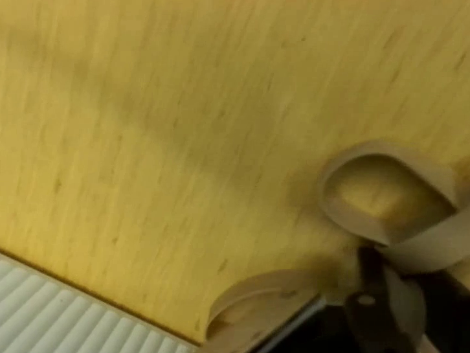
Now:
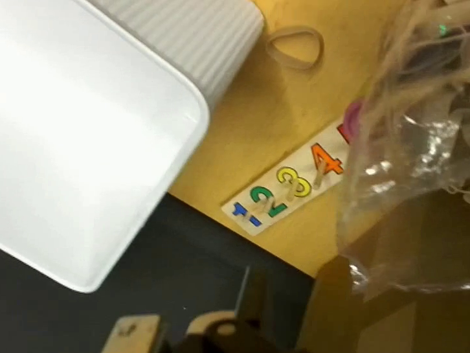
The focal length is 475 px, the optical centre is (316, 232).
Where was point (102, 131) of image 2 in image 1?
out of view
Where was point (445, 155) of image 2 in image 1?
moved
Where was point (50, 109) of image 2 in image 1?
out of view
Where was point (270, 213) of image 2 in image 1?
out of view
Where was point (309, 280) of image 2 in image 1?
out of view
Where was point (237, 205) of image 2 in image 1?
out of view
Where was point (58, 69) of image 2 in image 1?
out of view
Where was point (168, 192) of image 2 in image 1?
out of view
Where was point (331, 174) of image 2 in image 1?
out of view
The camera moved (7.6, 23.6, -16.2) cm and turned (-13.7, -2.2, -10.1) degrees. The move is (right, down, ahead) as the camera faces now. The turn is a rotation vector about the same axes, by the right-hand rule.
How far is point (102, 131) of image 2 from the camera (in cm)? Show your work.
In image 1: out of view, so can't triangulate
Depth ≈ 52.0 cm
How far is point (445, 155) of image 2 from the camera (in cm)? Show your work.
In image 1: it moved, so can't triangulate
Depth ≈ 19.2 cm
